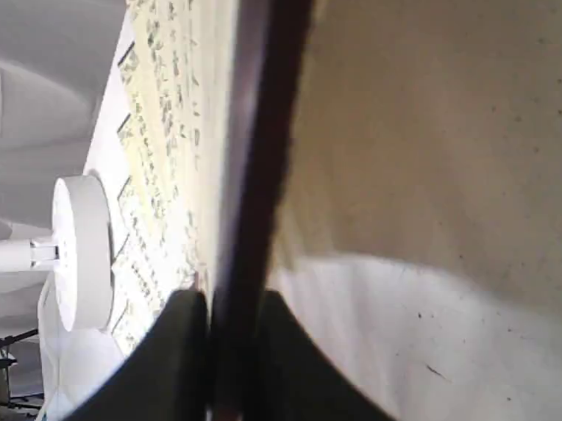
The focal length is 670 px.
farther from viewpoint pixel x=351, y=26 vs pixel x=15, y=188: pixel x=15, y=188
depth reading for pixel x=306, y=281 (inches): 10.0
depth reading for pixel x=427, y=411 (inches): 7.7
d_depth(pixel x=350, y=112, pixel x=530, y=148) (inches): 2.5
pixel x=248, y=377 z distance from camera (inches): 3.4
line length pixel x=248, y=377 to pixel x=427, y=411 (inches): 4.9
